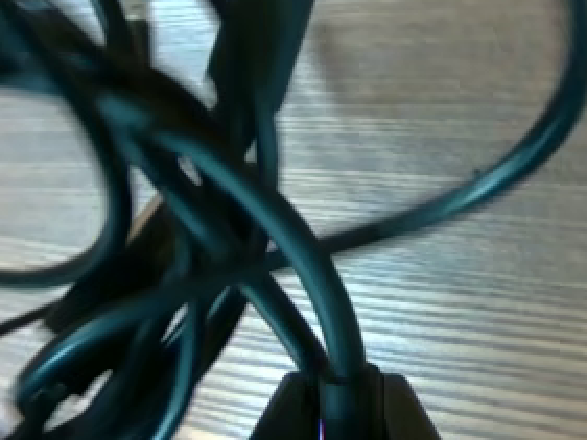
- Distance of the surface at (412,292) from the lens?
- approx. 255 millimeters
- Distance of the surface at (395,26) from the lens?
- approx. 213 millimeters
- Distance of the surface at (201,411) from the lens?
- approx. 339 millimeters
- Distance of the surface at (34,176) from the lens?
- approx. 319 millimeters
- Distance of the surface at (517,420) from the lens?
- approx. 259 millimeters
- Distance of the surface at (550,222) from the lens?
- approx. 218 millimeters
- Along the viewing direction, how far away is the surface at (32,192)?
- approx. 324 millimeters
